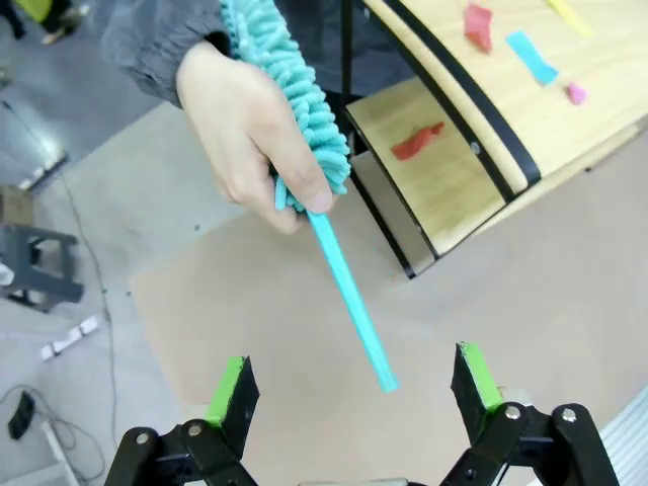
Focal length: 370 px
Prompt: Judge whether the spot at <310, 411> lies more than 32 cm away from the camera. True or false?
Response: True.

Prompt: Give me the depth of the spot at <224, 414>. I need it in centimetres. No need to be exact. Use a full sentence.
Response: The distance from the camera to the spot at <224, 414> comes out to 10 cm.

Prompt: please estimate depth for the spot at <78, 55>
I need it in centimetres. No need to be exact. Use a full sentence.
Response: From where the picture was taken, the spot at <78, 55> is about 179 cm away.

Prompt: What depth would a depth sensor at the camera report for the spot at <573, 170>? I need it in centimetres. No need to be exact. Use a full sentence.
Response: Seen from the camera, the spot at <573, 170> lies at a depth of 37 cm.

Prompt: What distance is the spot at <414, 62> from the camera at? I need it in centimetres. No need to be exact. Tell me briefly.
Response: The spot at <414, 62> is at a depth of 22 cm.

